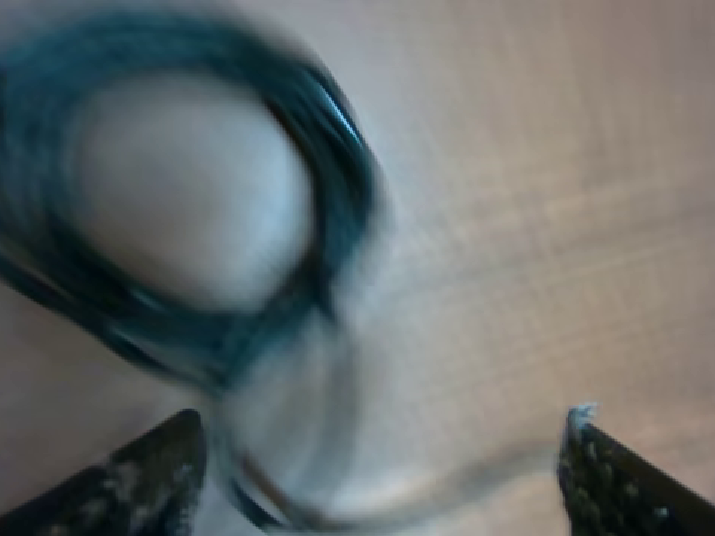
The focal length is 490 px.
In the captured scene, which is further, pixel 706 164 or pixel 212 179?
pixel 706 164

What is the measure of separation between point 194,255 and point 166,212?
0.62 inches

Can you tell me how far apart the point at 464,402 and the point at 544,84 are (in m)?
0.134

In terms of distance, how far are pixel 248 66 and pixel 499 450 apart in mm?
173

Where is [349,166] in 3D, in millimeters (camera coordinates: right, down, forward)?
(-3, -36, 172)

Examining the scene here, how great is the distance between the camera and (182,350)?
15.9 centimetres

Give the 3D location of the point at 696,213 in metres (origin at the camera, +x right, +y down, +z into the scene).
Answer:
(0.163, -0.026, 0.221)

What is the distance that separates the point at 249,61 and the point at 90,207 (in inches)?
2.67

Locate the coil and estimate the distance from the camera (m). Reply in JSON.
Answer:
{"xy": [334, 149], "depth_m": 0.170}

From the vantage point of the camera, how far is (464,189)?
18.5cm

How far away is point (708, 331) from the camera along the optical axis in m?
0.226

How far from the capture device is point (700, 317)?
22.4cm

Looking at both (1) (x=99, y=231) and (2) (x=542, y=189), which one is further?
(2) (x=542, y=189)

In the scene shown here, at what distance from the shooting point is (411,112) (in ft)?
0.583

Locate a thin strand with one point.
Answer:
(264, 489)

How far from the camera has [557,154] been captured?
0.197 meters

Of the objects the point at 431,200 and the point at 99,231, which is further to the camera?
the point at 431,200

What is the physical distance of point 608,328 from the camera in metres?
0.208

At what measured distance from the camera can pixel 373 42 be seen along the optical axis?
0.173 metres
